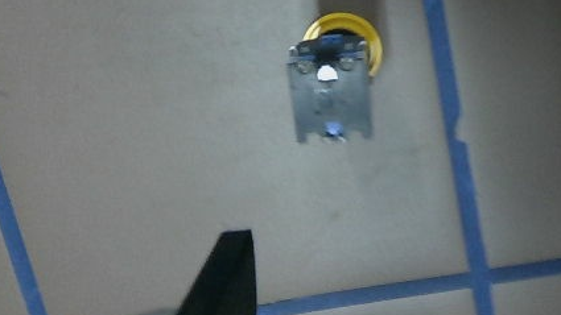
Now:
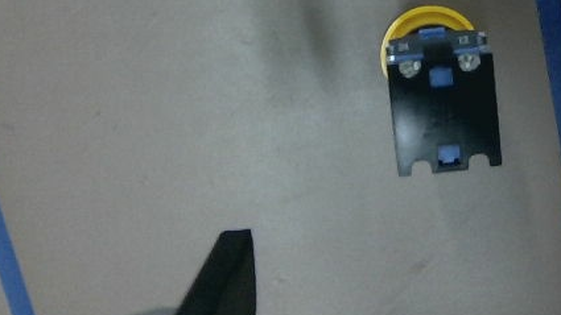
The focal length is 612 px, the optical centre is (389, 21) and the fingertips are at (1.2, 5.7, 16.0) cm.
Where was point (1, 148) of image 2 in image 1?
out of view
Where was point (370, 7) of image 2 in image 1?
[294, 11]
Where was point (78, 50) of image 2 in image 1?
[63, 35]
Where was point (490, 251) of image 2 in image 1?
[395, 206]
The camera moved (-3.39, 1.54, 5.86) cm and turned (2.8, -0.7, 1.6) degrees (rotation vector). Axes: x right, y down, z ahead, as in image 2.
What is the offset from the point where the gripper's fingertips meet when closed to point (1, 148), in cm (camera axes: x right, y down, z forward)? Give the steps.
In image 1: out of view, so can't triangulate
Depth ≈ 24.1 cm
Right of the camera = (x - centre x) * depth / focal length = (1 - 389) * 24.1 / 612 = -15.3 cm
Down from the camera = (y - centre y) * depth / focal length = (148 - 21) * 24.1 / 612 = 5.0 cm
From the fingertips = (right, down, depth) - fingertips = (-15.3, 5.0, 24.1) - (1.2, 5.7, 16.0) = (-16.5, -0.7, 8.1) cm
Between the fingers? no
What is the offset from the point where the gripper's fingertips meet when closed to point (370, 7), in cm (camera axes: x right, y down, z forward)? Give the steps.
In image 1: (294, 11)
Lens distortion: small
Without the rotation = (294, 11) rotated by (-2.8, 0.7, -1.6) degrees = (302, 43)
Shift in x = 302 - 370 = -68 px
Pixels from centre = 302 - 389 = -87 px
Depth = (focal length * move right - pixels from centre * move ahead) / shift = (612 * (-3.39) - (-87) * 5.86) / (-68) = (-2074.68 - (-509.82)) / (-68) = -1564.86 / (-68) = 23.0 cm
Right of the camera = (x - centre x) * depth / focal length = (370 - 389) * 23.0 / 612 = -0.7 cm
Down from the camera = (y - centre y) * depth / focal length = (7 - 21) * 23.0 / 612 = -0.5 cm
From the fingertips = (right, down, depth) - fingertips = (-0.7, -0.5, 23.0) - (1.2, 5.7, 16.0) = (-1.9, -6.2, 7.0) cm
Between the fingers? no
